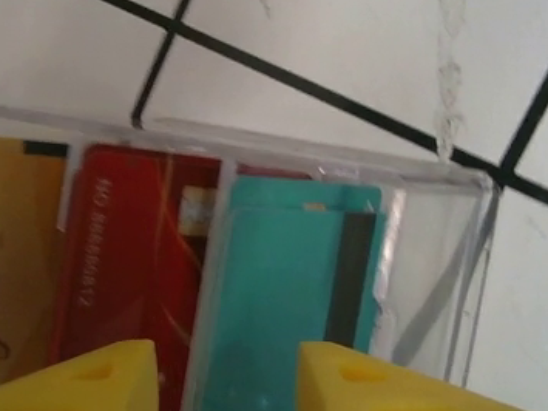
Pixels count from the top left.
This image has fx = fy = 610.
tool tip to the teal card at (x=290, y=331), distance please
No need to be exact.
3 cm

